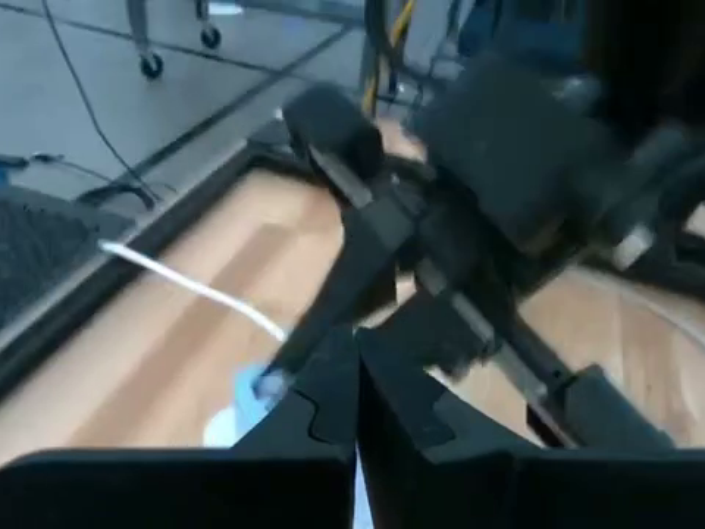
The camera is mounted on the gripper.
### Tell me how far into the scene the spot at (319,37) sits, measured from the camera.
2873 mm from the camera.

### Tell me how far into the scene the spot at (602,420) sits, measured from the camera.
161 mm from the camera.

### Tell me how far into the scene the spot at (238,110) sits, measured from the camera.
2106 mm from the camera.

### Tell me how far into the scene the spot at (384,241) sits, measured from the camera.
197 mm from the camera.

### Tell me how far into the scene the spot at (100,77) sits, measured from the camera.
2211 mm from the camera.

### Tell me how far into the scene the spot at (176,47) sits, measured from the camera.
2547 mm from the camera.

